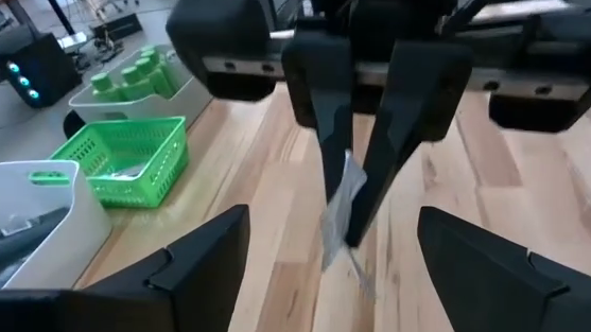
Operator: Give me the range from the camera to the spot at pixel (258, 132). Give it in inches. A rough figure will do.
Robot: 19 inches from the camera.
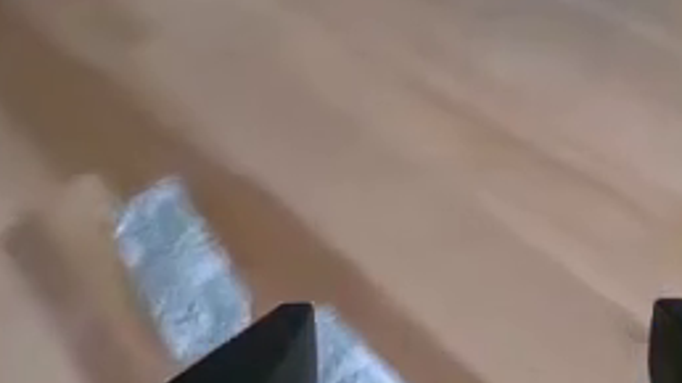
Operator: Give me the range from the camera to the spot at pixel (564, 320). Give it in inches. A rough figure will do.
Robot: 10 inches from the camera.
